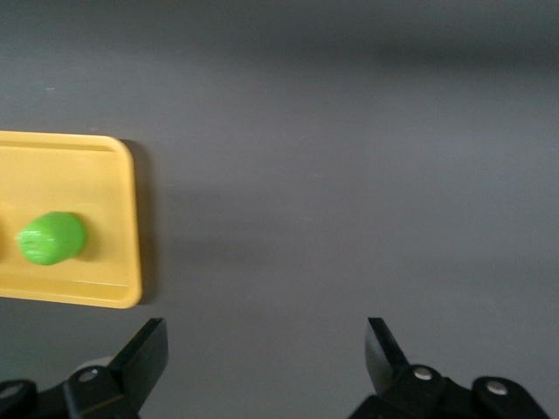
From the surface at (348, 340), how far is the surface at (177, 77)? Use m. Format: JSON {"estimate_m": 0.462}
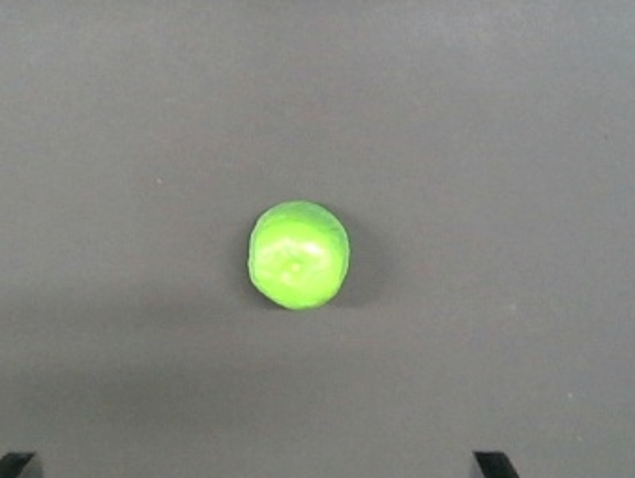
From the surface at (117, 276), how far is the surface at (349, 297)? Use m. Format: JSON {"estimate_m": 0.187}
